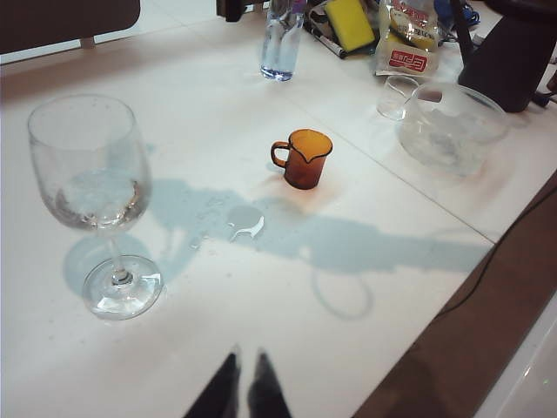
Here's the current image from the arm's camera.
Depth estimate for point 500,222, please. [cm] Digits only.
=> 56.0
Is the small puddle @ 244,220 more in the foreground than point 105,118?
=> No
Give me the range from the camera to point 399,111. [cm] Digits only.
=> 71.0
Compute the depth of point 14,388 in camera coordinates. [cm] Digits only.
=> 32.2
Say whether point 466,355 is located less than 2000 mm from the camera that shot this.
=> Yes
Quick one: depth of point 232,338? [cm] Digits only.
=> 38.2
